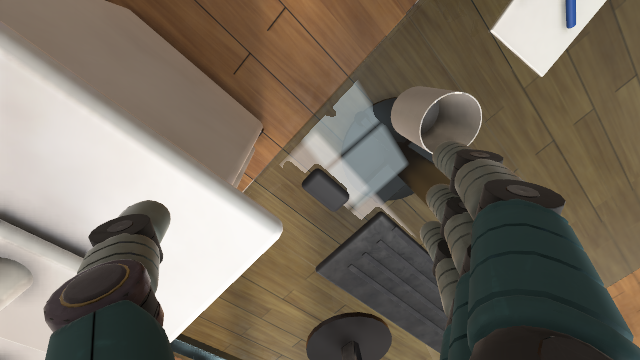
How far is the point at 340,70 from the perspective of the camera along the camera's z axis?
45.79 inches

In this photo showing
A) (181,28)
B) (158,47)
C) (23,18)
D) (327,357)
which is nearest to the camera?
(23,18)

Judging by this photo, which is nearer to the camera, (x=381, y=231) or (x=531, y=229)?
(x=531, y=229)

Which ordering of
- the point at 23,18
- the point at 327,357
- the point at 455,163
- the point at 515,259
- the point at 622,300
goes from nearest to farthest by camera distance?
the point at 515,259, the point at 455,163, the point at 23,18, the point at 327,357, the point at 622,300

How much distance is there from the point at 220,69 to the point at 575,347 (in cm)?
129.2

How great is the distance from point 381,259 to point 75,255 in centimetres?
61.0

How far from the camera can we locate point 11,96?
30.8 centimetres

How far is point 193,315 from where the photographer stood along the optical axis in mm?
491

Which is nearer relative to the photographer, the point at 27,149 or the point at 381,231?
the point at 27,149

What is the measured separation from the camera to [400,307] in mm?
730

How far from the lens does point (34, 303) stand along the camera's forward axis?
398mm

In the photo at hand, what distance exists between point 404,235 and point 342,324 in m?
0.359

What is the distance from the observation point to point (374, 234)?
0.610m

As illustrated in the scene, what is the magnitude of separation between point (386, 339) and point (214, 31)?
1.352 m

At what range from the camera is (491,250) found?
7.8cm

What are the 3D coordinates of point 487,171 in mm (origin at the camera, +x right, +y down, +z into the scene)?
(88, -4, 130)

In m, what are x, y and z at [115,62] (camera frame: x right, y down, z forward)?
(-0.496, -0.285, 0.598)

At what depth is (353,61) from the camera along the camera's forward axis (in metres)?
1.153

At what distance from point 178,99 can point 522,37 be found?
826 millimetres

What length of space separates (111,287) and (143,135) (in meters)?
0.314

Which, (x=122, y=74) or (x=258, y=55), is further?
(x=258, y=55)

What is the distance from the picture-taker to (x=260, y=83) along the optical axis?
3.785 ft

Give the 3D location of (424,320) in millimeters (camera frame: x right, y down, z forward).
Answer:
(318, 427, 751)
